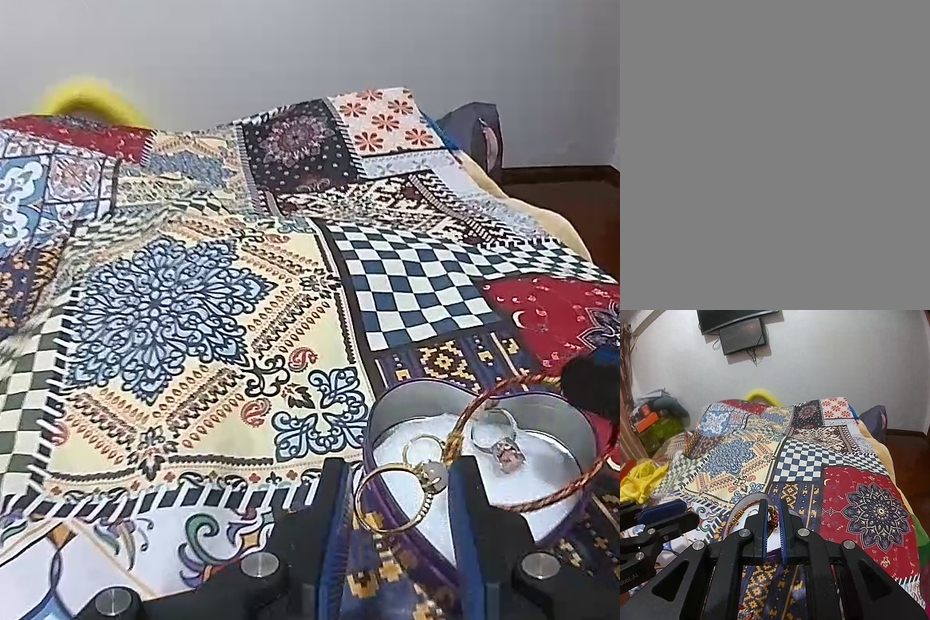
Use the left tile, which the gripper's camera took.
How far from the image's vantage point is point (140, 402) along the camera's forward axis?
0.237m

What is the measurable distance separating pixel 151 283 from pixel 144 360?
2.41 inches

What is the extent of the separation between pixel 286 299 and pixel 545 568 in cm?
23.5

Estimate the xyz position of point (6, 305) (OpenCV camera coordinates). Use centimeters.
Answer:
(-27.3, -1.0, 37.6)

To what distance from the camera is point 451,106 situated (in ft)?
4.916

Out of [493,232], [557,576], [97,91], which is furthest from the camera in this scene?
[97,91]

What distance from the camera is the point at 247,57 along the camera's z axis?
1228 millimetres

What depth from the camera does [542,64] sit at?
1458 millimetres

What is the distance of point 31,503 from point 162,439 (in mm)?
71

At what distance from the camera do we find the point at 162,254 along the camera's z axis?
32.1cm

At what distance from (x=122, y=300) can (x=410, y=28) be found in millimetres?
1360

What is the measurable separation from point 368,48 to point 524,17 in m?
0.570

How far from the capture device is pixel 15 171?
474mm

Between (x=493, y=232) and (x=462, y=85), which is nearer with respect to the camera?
(x=493, y=232)

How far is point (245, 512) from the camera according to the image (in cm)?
20.0

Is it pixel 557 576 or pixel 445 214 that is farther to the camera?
pixel 445 214

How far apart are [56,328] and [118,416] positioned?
0.278 feet

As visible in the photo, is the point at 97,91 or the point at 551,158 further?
the point at 551,158

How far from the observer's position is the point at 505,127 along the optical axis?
1.611 metres

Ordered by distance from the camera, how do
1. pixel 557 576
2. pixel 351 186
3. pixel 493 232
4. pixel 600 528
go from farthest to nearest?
pixel 351 186 > pixel 493 232 > pixel 600 528 > pixel 557 576

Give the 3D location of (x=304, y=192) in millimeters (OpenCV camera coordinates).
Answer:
(-9, -146, 595)

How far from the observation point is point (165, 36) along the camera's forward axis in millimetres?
1120

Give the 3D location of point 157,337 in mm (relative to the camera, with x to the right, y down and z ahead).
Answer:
(-87, 14, 269)
